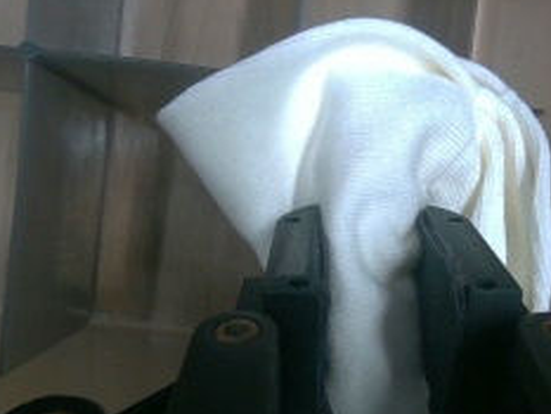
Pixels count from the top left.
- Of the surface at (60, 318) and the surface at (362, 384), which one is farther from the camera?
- It would be the surface at (60, 318).
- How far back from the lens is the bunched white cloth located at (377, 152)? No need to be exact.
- I'd estimate 10 cm.
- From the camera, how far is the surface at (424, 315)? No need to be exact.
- Approximately 9 cm.
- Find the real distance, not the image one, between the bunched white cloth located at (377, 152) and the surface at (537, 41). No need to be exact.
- ~5 cm
